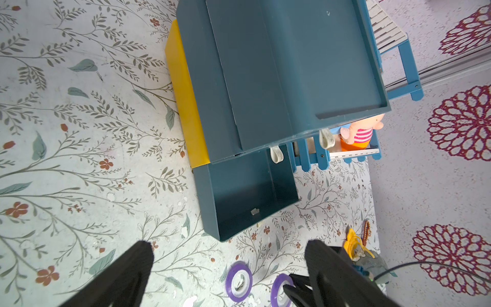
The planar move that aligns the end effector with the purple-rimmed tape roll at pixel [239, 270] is 1.1 cm to the right and 22.5 cm down.
